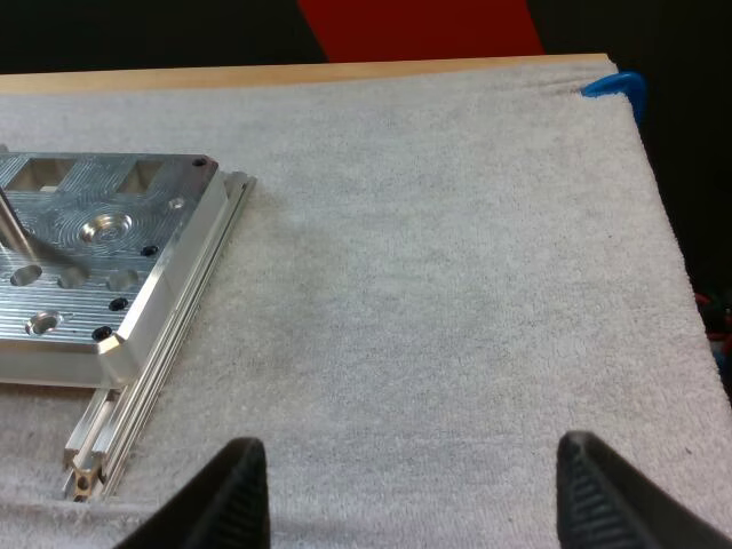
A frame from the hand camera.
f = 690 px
How far is the point at column 108, row 482 from me, looking through this camera? (in centimeters) Digits only. 36.7
If you measured straight from the point at column 649, row 198 to the point at column 108, row 482 with a ruler, what would you get? (in centimeters) Digits only. 40.8
quick q: the point at column 649, row 198 under 20 centimeters from the cam? Yes or no? No.
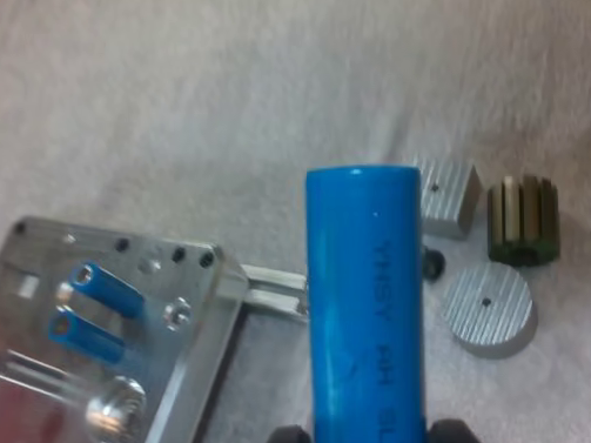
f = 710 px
How far is the point at column 39, row 37 from me, looking through this camera? (in centimeters) Digits only. 69.9
If you measured straight from the point at column 535, row 76 to the point at column 447, row 194 with a ruler, what would you get? (in centimeters) Digits only. 11.0
quick q: the point at column 22, row 15 under 100 centimeters from the cam? Yes or no? Yes.
